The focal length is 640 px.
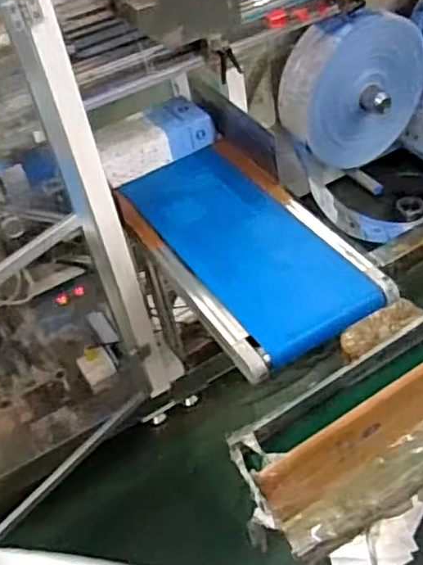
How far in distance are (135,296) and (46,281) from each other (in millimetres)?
243

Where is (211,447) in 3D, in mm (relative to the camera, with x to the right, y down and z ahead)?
(1, 470, 1808)

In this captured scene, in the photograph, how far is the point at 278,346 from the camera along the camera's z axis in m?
1.23

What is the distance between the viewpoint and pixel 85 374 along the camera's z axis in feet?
6.21

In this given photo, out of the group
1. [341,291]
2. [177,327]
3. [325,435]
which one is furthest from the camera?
[177,327]

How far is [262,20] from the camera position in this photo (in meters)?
1.59

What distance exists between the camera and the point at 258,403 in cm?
191.7

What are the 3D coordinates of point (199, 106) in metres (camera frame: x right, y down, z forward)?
(-0.033, -0.486, 1.769)

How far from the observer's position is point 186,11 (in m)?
1.29

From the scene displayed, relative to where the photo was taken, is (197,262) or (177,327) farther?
(177,327)

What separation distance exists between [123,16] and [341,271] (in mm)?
734

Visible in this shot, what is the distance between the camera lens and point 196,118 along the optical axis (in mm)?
1745

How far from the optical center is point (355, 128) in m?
2.13

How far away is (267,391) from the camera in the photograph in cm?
191.5

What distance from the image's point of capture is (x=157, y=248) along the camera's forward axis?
1.51m

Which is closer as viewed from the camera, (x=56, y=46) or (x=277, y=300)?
(x=56, y=46)

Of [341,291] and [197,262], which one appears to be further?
[197,262]

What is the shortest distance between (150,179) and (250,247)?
364 mm

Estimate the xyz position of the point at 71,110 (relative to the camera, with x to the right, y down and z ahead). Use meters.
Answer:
(-0.264, -0.326, 1.218)

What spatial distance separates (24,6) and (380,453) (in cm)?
98.2

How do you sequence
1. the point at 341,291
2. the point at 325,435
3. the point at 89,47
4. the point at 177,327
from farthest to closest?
the point at 177,327 > the point at 89,47 > the point at 341,291 > the point at 325,435

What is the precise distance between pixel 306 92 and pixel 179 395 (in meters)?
0.96

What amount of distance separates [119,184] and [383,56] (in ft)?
3.01
